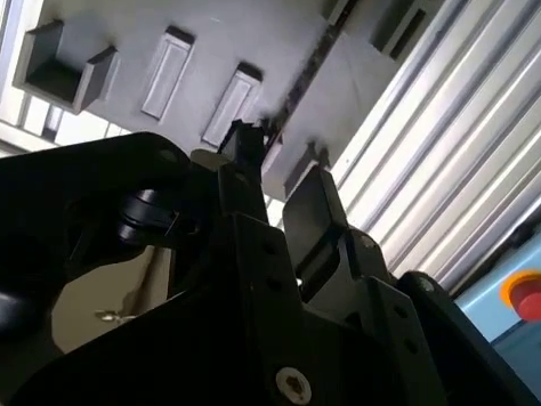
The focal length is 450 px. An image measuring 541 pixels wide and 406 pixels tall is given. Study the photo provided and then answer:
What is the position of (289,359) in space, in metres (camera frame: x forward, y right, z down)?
(0.067, 0.003, 0.023)

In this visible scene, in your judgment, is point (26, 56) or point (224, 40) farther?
point (224, 40)

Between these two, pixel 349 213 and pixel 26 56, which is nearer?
pixel 26 56

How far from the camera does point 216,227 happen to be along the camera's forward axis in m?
0.095

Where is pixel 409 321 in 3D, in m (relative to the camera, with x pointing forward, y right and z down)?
(0.090, 0.027, 0.023)

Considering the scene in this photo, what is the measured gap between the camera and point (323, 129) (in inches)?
11.75

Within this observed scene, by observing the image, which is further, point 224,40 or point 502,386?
point 224,40

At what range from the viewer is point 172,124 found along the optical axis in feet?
0.967

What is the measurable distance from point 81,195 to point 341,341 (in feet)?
0.182

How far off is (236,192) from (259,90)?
7.55 inches

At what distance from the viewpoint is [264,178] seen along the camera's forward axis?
1.033 feet

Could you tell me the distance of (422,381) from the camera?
76 millimetres

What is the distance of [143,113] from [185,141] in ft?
0.108

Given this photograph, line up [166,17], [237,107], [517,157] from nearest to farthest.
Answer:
[166,17]
[237,107]
[517,157]

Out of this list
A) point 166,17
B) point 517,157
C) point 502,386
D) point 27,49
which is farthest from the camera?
point 517,157

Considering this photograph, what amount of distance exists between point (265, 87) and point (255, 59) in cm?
1.8

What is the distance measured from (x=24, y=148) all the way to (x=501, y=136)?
33.3 centimetres

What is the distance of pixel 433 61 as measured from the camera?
284 millimetres

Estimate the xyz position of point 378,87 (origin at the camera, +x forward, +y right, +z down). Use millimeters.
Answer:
(285, 68, -73)

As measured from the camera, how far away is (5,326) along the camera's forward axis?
62 mm

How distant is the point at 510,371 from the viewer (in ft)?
0.311

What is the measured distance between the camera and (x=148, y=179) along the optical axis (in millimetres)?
95

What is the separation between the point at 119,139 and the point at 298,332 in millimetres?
58
